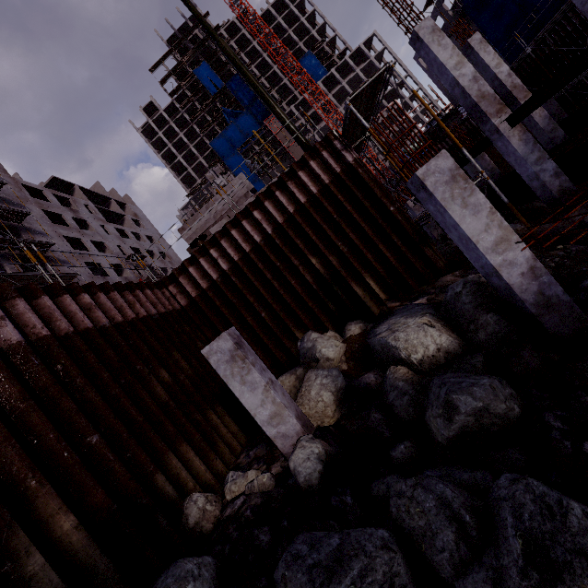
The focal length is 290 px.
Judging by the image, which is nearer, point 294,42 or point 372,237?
point 372,237

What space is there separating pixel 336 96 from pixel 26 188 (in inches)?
2516

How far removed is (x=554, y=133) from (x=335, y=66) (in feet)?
226

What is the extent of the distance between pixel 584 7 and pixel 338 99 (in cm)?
6613

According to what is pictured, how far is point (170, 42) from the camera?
261 ft

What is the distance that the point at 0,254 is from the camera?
2579 cm

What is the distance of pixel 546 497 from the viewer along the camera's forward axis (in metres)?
2.77

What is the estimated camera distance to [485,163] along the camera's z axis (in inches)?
740

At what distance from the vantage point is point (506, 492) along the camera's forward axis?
287 cm

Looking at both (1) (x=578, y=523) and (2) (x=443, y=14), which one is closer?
(1) (x=578, y=523)

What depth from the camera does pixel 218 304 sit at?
10.3 metres

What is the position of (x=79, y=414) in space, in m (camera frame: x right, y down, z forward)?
(-3.53, 1.98, 4.85)

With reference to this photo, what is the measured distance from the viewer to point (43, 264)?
2954 cm

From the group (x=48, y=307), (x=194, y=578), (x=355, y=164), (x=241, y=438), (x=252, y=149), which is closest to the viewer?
(x=194, y=578)

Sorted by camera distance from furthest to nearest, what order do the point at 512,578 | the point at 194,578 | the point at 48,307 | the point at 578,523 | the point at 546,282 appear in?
the point at 48,307 → the point at 546,282 → the point at 194,578 → the point at 578,523 → the point at 512,578

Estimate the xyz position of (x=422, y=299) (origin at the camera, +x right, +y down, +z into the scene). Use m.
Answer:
(3.68, 0.15, 8.44)

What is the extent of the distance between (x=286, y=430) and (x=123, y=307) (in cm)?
538

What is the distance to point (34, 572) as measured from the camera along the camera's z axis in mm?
3264

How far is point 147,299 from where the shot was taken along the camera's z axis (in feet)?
30.1

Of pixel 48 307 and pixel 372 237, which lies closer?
pixel 48 307

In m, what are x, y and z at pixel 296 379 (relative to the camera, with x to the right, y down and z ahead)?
(0.06, 2.23, 7.69)

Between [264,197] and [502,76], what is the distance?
13.5m

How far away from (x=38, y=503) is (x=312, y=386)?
4496 mm
